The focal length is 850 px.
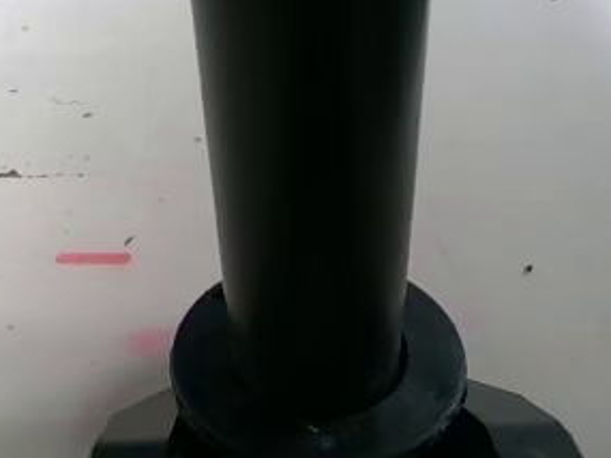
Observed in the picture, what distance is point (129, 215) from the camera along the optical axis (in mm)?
137

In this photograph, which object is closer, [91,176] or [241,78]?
[241,78]

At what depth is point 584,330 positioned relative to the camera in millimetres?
122

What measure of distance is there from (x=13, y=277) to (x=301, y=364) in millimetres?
70

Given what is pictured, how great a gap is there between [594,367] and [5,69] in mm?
122

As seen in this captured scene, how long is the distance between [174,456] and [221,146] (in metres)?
0.028

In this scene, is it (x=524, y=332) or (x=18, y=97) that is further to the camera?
(x=18, y=97)

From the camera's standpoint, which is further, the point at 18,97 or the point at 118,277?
the point at 18,97

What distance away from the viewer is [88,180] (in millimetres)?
143

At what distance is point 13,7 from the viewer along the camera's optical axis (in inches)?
7.25

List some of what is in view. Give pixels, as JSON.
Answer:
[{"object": "black tube", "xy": [311, 67]}]

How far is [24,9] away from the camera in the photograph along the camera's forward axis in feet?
0.603

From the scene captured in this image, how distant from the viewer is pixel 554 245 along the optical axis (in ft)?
0.446

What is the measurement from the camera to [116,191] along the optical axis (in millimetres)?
142

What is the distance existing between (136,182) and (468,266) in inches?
2.22

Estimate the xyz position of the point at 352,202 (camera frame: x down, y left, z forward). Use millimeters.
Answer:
(-2, -3, 63)

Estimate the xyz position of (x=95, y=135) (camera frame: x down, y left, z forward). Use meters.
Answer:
(-0.017, 0.038, 0.153)

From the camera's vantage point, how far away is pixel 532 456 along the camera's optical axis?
2.81 inches
